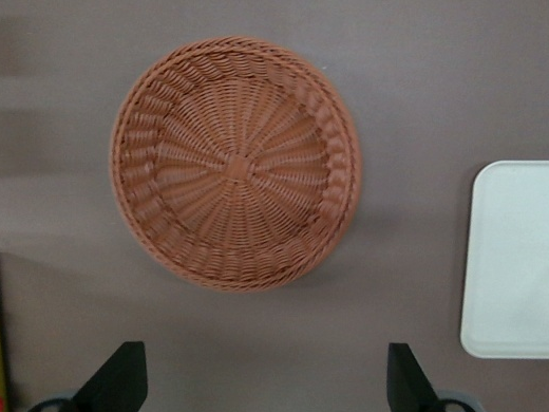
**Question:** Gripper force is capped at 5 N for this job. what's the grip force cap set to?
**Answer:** 5 N

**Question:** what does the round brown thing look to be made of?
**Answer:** It looks like woven wicker or a similar wicker-style material.

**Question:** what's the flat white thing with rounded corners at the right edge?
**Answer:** It looks like a white tray, partly cut off by the frame.

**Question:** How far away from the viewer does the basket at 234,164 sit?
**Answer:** 51.7 centimeters.

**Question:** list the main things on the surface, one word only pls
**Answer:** Containers

